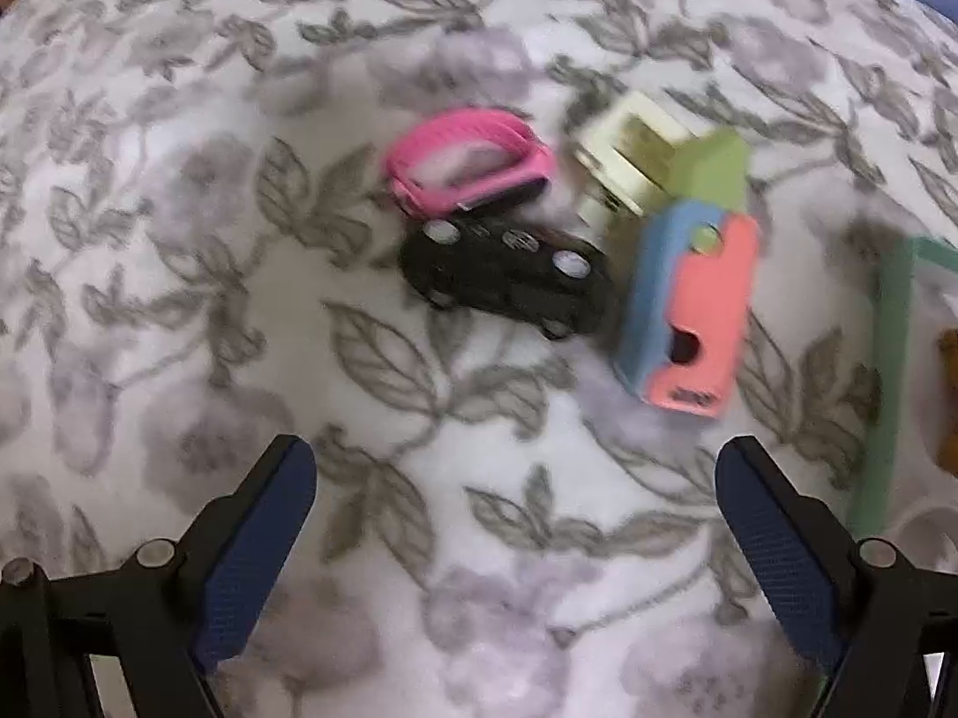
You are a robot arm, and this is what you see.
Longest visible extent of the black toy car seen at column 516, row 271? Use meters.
0.073 m

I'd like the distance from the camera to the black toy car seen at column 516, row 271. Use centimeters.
18.0 cm

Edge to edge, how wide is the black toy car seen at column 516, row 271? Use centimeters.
3.3 cm

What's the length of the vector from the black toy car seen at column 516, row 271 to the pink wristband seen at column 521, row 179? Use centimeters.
4.2 cm

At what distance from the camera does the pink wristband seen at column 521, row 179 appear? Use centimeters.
20.3 cm

